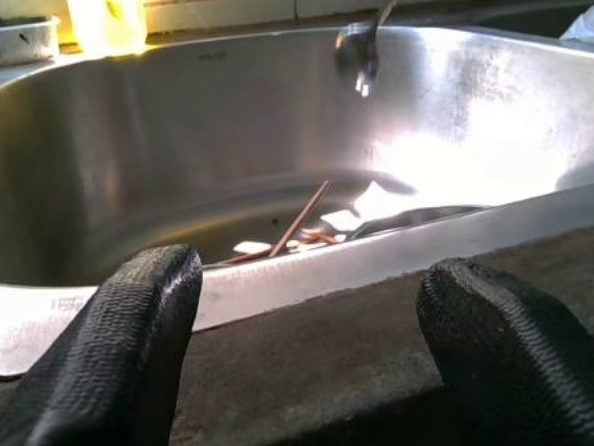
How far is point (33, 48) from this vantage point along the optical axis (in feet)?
1.622

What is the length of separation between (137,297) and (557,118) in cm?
44.1

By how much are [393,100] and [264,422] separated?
1.725 feet

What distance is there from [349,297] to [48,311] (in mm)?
77

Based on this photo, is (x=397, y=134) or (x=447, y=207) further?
(x=397, y=134)

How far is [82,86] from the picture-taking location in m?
0.505

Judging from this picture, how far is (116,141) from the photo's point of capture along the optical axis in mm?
537

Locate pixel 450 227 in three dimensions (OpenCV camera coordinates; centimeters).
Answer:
(4.6, 0.1, 16.4)

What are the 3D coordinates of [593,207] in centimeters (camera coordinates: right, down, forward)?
(9.1, -0.5, 16.9)

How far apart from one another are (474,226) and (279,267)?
2.37 inches

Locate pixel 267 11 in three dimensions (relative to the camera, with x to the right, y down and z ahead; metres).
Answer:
(-0.036, -0.249, 0.631)

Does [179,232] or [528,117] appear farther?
[179,232]

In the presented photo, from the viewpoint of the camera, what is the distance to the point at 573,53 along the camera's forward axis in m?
0.420

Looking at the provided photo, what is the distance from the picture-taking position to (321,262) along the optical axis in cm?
15.0

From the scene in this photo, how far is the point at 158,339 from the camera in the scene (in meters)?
0.075

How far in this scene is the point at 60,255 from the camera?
44.9cm

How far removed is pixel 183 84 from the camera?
1.867ft

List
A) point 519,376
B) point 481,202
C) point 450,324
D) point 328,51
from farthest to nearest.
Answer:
1. point 328,51
2. point 481,202
3. point 450,324
4. point 519,376

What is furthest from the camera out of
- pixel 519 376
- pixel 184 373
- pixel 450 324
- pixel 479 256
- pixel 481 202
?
pixel 481 202

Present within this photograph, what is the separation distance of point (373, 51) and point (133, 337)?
1.836 ft

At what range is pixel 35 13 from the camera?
0.547 meters

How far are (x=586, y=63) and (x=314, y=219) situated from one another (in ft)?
1.004

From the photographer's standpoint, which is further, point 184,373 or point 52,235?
point 52,235
